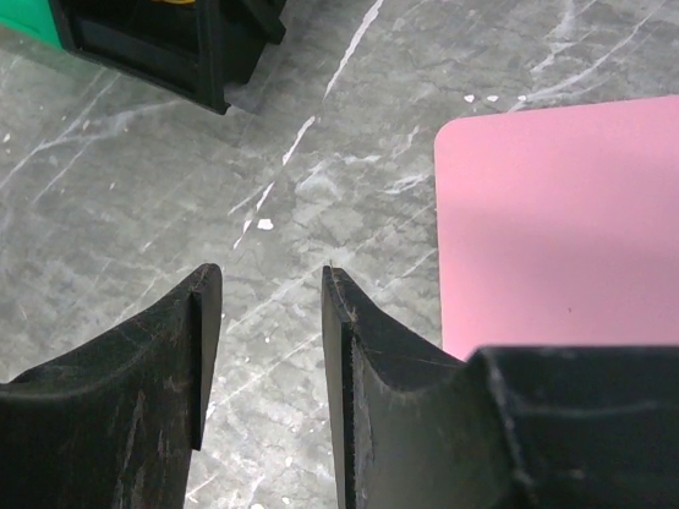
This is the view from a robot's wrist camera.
sideways move needed to align with the pink clipboard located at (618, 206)? I need it in centimeters. -> Right 14.8 centimetres.
Current distance from fingertips to the black bin located at (214, 49)? I need it in centimeters. -> About 14.2 centimetres.
Is the gripper going to be short of the pink clipboard even after moving 4.3 centimetres in the direction it points? -> Yes.
